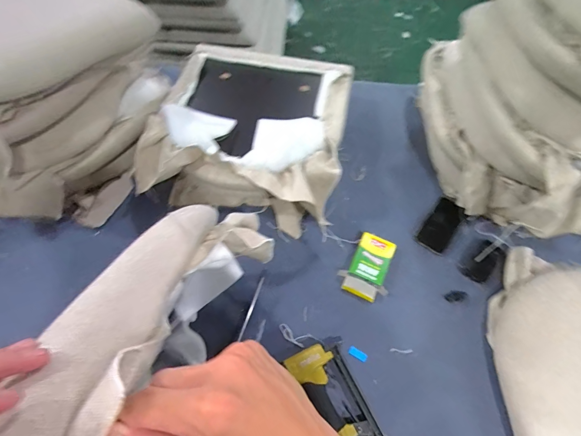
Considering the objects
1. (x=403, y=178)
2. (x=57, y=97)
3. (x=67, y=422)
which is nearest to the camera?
(x=67, y=422)

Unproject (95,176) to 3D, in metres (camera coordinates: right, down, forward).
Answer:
(-0.488, -0.105, 0.797)

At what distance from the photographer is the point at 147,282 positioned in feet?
0.874

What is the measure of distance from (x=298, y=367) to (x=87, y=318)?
465mm

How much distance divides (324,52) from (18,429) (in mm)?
2525

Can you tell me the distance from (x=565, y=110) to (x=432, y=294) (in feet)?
1.362

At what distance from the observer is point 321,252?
758 mm

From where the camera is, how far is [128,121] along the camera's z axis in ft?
2.622

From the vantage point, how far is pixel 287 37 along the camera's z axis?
2.071m

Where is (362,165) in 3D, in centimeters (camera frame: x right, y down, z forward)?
(19.6, -14.4, 87.1)

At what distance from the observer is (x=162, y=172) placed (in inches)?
27.52

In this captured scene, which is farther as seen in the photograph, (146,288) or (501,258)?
(501,258)

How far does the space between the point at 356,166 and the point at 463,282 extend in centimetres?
38.3

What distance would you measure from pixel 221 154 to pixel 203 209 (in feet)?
0.898

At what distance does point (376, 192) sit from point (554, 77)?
1.369 ft

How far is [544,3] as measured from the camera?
1.725ft

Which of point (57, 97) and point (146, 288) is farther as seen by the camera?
point (57, 97)

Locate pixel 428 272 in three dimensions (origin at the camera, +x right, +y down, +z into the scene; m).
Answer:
(0.320, 0.127, 0.738)

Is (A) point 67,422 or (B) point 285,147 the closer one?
(A) point 67,422

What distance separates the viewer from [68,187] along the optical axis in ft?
2.590

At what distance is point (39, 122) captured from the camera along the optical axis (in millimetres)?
671

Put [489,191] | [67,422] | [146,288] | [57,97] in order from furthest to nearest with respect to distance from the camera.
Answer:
[489,191] → [57,97] → [146,288] → [67,422]

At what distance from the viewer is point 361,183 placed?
0.852 m
